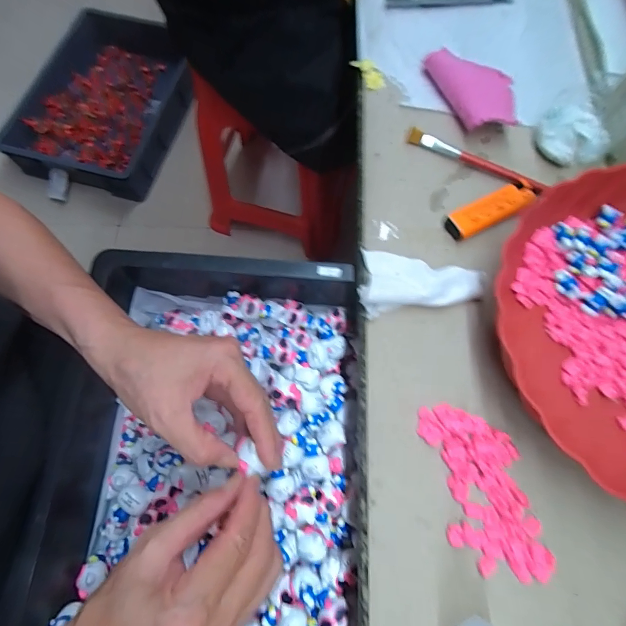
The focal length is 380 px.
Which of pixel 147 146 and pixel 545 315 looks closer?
pixel 545 315

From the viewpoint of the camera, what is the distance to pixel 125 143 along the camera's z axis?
1.158 meters

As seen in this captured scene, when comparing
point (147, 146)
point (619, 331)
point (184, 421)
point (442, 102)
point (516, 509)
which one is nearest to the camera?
point (184, 421)

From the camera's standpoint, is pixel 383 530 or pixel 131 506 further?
pixel 131 506

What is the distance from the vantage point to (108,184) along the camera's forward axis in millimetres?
1105

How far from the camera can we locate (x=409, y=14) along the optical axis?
1.312 ft

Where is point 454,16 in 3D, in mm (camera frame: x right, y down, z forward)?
(150, -314, 400)

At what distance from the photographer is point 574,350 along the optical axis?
280 millimetres

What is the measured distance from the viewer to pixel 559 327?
11.21 inches

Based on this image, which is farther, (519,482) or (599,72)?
(599,72)

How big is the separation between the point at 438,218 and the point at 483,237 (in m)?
0.040

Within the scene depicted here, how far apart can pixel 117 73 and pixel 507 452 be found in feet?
5.016

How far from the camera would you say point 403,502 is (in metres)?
0.250

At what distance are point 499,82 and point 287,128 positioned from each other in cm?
37.6

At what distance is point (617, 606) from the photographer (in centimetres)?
23.0

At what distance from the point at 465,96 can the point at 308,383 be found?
0.980 feet

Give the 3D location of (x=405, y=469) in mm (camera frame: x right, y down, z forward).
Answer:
(62, 106, 256)

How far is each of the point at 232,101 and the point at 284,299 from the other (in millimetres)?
440

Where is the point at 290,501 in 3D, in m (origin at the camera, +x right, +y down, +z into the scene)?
(-0.018, 0.155, 0.310)

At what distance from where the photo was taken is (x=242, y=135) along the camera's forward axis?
116.1 cm

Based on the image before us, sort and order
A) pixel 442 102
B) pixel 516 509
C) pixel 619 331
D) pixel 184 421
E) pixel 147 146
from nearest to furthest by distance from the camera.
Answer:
pixel 184 421
pixel 516 509
pixel 619 331
pixel 442 102
pixel 147 146

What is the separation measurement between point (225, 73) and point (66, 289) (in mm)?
494

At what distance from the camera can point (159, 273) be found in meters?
0.346
